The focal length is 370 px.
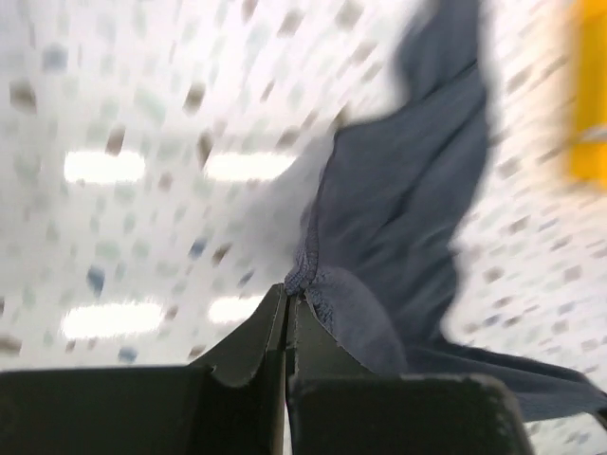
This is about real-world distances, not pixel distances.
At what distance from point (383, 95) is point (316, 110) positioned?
0.075 meters

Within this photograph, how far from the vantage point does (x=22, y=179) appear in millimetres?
294

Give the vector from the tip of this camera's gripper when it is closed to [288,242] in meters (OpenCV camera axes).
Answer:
(-0.012, -0.013, 0.214)

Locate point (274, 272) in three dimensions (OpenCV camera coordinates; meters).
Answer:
(-0.034, 0.041, 0.361)

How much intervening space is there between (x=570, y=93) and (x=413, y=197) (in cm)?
25.5

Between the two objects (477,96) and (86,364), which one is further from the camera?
(477,96)

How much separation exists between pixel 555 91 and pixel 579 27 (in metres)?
0.080

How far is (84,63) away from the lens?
29.9 centimetres

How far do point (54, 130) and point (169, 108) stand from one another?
92 millimetres

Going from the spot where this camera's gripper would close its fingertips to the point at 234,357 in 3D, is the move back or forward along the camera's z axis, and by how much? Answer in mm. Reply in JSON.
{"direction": "back", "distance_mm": 72}

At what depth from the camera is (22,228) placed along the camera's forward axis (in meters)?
0.297

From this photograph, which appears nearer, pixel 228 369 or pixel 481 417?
pixel 481 417

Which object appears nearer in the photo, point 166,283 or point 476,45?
point 166,283

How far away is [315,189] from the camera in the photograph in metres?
0.365

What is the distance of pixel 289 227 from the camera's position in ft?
1.186

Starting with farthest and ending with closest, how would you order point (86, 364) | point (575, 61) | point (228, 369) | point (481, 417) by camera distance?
point (575, 61) > point (86, 364) > point (228, 369) > point (481, 417)

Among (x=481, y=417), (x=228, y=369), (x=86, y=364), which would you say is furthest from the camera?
(x=86, y=364)

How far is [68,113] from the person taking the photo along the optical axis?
0.299 metres

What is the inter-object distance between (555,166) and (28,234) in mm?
559

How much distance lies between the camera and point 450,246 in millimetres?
415

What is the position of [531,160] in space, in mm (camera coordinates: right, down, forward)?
(266, -84, 439)

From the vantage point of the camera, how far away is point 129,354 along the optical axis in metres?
0.330

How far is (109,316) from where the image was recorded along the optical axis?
323mm

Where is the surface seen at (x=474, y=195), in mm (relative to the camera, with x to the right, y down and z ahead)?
(187, -40, 418)

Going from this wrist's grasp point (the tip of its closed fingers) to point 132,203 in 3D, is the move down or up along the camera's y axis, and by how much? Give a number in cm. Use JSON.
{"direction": "up", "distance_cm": 4.8}

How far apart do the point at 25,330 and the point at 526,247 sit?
527 millimetres

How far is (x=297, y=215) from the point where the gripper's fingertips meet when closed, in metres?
0.218
